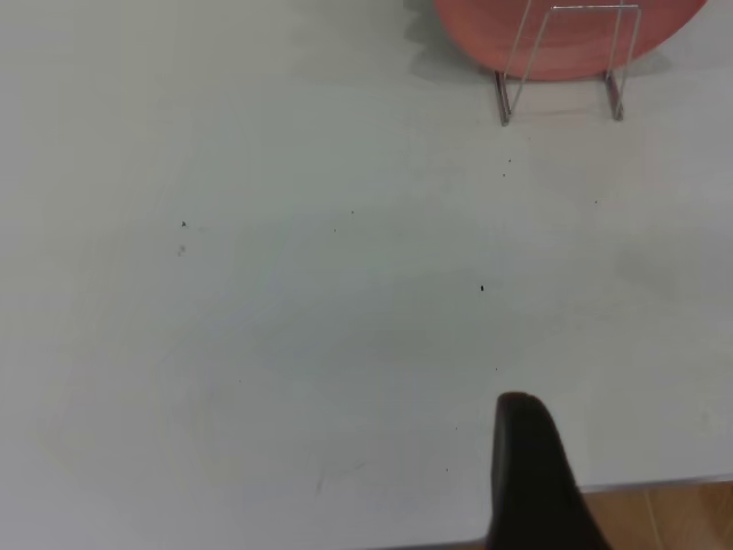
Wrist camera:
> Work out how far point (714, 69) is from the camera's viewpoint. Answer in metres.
0.549 metres, roughly.
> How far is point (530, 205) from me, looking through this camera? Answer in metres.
It's 0.500 metres away.
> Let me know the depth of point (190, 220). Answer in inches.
The depth is 19.9 inches.
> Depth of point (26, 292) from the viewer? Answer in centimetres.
It's 48.3 centimetres away.
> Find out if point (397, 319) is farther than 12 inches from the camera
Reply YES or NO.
YES
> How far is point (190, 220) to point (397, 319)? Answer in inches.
It comes to 6.6 inches.
